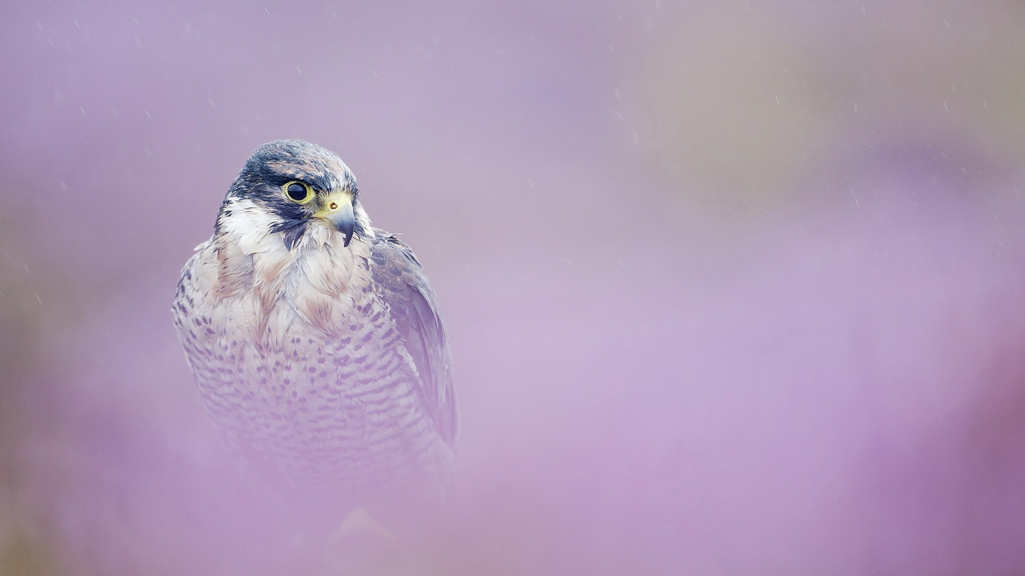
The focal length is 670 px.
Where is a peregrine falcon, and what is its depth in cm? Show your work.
Position in the image: (317, 334)
Edge pixels: (246, 162), (384, 488)
Size in pixels = √((384 − 246)² + (488 − 162)²) = 354 px
True size ≈ 24.0 cm
Depth = focal length × true size ÷ size in pixels = 670 × 24.0 ÷ 354 = 45.4 cm
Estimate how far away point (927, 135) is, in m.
0.54
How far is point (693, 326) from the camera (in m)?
0.52
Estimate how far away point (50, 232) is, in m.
0.45
